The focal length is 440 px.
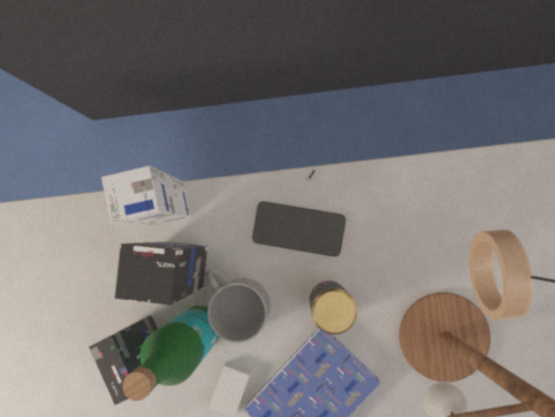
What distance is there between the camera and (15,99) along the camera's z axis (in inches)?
57.45

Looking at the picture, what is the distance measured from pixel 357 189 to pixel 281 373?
33.3cm

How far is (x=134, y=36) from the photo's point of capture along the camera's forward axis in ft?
3.02

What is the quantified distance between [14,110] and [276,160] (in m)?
0.88

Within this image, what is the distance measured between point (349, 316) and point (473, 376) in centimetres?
27.7

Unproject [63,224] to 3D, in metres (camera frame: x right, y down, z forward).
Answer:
(-0.381, 0.028, 0.780)

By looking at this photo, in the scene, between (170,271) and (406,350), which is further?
(406,350)

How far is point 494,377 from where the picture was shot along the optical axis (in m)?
0.52

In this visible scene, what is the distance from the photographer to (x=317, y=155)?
140.0cm

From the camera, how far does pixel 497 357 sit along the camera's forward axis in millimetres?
731

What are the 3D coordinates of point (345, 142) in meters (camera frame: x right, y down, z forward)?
(0.215, -0.208, 1.398)

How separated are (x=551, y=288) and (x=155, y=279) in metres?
0.64

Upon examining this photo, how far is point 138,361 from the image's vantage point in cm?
63.6

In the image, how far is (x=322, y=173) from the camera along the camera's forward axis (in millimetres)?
763

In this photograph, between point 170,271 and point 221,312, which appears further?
point 221,312

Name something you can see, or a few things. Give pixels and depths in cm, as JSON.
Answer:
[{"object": "bottle", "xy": [171, 353], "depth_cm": 53.3}, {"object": "book", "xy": [311, 395], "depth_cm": 71.3}, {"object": "phone", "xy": [299, 228], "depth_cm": 75.1}, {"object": "can", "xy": [332, 307], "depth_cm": 62.8}]

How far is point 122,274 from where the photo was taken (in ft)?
1.87
